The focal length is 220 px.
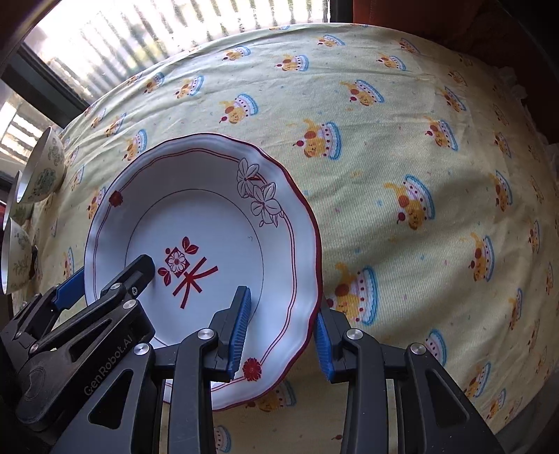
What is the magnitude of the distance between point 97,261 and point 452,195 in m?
0.279

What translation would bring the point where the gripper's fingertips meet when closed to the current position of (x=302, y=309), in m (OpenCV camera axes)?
(0.010, -0.004, -0.034)

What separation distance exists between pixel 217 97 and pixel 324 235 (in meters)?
0.167

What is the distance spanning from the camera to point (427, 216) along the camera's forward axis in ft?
0.405

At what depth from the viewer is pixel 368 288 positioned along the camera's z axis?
0.407ft

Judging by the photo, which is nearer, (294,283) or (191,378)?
(191,378)

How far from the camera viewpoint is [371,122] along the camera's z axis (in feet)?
0.476

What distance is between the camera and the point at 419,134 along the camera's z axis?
0.136 meters

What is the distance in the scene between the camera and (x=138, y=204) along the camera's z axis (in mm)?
134

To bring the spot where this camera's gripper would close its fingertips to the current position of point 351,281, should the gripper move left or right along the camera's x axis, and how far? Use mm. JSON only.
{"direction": "right", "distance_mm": 44}

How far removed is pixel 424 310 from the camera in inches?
4.48

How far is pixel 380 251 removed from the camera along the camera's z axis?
0.126 metres

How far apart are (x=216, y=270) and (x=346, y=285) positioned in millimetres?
81

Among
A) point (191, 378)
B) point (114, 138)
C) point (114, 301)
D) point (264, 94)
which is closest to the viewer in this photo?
point (191, 378)

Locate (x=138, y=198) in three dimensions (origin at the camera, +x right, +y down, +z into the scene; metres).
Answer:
(-0.102, -0.030, 0.132)

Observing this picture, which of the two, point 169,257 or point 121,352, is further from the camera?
point 169,257

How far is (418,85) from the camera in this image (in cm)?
14.7

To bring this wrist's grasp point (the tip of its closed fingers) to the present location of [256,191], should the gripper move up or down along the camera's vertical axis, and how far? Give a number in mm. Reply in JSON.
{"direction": "up", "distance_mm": 63}

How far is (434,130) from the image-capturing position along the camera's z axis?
135 millimetres

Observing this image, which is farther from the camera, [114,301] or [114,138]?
[114,138]

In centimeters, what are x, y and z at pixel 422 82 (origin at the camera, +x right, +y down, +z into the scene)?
(15.9, -17.2, 14.7)

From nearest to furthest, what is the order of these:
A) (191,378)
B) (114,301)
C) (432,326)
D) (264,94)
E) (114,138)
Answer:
(191,378) < (114,301) < (432,326) < (264,94) < (114,138)

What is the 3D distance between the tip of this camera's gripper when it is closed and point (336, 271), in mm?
39

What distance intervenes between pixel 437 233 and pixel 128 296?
7.85 inches

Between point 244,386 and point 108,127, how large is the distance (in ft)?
1.071

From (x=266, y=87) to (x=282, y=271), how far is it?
17.0cm

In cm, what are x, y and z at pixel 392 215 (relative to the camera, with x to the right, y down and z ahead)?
(7.6, -1.6, 12.7)
